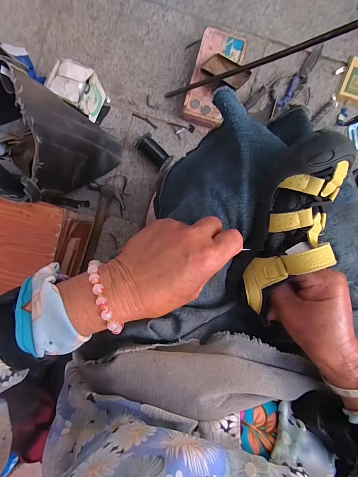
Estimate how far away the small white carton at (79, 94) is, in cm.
63.1
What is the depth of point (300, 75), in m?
0.661
